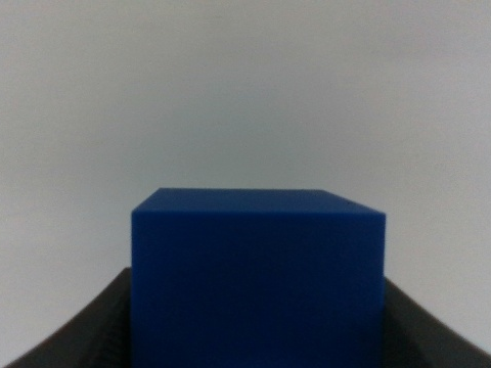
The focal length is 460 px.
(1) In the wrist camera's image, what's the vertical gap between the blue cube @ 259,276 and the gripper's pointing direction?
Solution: 0.9 centimeters up
